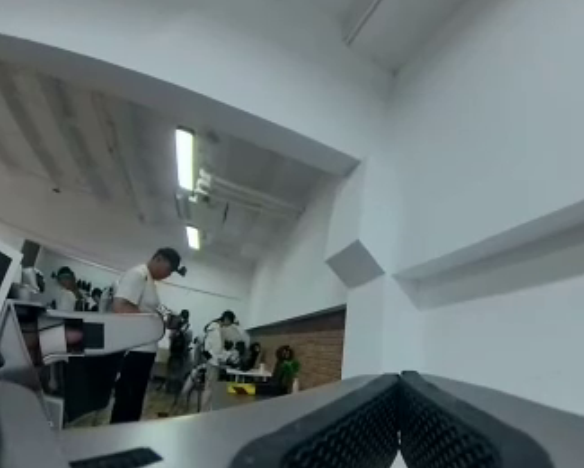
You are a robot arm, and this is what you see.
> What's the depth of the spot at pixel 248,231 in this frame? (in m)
5.25 m.
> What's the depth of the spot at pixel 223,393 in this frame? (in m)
1.86 m.
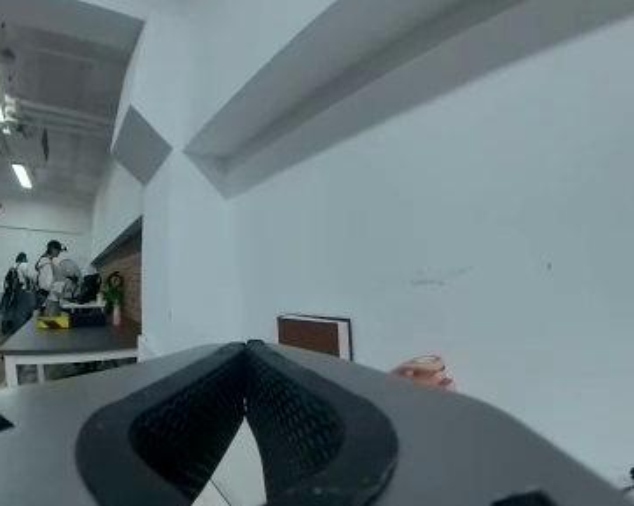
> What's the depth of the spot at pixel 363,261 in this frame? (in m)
0.50 m.
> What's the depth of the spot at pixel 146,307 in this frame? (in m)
0.83 m.
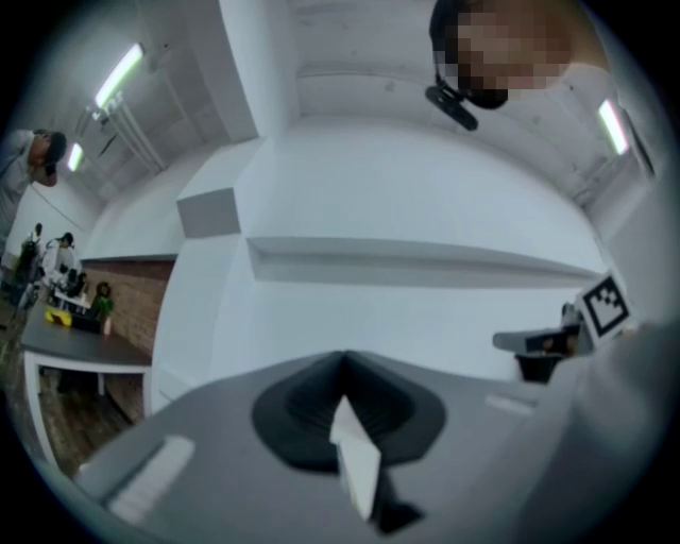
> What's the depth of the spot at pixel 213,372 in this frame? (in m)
0.42 m.
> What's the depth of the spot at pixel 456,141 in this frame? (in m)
1.11 m.
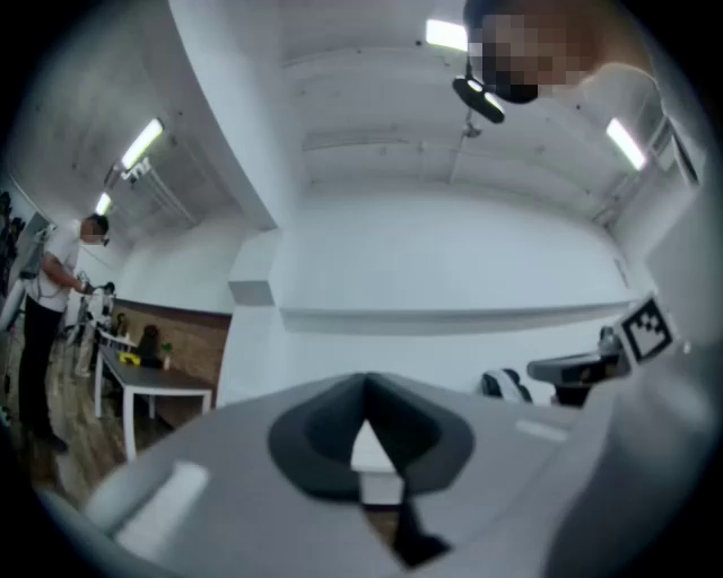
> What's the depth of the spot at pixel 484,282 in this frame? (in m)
1.15 m.
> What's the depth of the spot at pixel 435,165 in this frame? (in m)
1.59 m.
